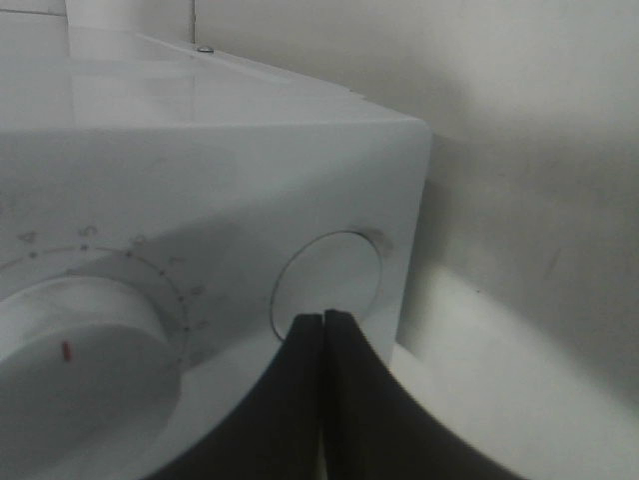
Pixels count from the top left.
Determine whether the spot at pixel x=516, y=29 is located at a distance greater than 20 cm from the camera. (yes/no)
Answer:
No
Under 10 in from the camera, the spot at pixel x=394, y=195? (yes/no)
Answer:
Yes
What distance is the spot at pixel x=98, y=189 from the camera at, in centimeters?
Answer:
9.1
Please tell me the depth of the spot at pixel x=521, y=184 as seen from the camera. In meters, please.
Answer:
0.128
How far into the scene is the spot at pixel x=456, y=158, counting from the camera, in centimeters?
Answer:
14.6
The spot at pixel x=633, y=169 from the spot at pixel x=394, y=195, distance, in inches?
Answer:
2.1
